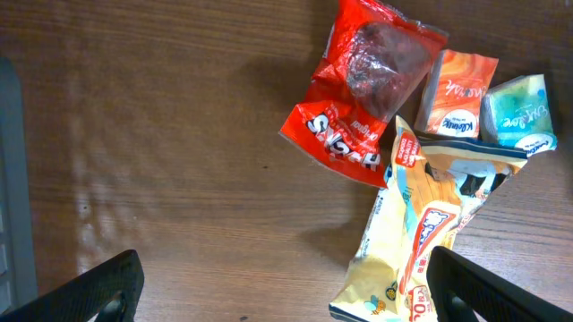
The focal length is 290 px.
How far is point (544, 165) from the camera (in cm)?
30.5
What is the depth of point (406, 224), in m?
0.246
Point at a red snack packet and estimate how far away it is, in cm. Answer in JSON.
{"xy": [382, 48], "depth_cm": 24.0}
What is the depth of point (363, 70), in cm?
24.4
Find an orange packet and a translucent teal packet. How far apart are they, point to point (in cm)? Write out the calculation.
Orange packet: at (460, 75), depth: about 25.0 cm
Translucent teal packet: at (516, 119), depth: about 26.9 cm
Difference across the image: about 7.3 cm
Depth difference = 26.9 - 25.0 = 1.9 cm
Straight-line distance = sqrt(difference across the image^2 + depth difference^2) = sqrt(7.3^2 + 1.9^2) = 7.5 cm
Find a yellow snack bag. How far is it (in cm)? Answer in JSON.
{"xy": [444, 174], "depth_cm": 23.9}
